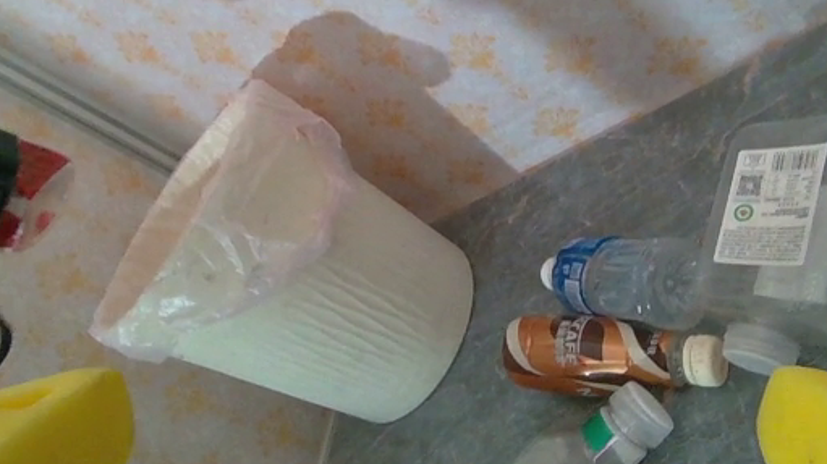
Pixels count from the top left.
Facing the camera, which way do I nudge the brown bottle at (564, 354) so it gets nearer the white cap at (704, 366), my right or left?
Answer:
left
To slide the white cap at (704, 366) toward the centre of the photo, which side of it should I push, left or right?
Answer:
right
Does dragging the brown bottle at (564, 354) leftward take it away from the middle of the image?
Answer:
no
